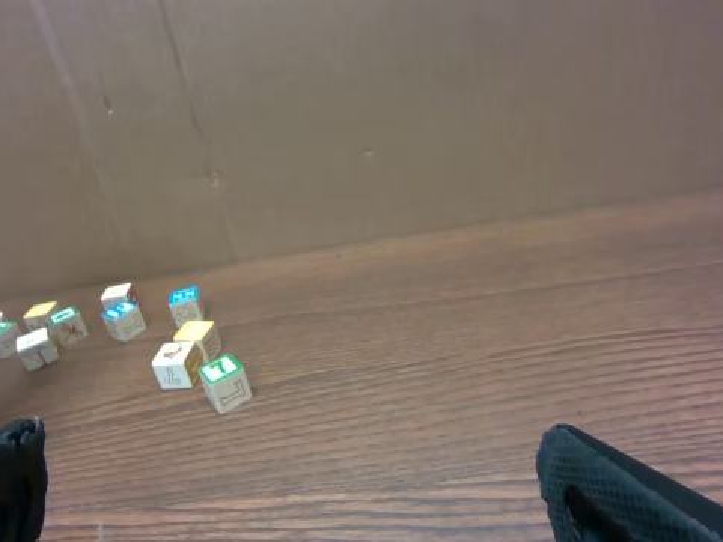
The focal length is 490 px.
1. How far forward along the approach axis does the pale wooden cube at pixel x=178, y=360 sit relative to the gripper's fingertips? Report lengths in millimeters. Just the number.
272
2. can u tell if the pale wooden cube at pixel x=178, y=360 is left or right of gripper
left
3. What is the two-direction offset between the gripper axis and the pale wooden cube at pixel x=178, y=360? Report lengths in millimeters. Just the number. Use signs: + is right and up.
-110, -172
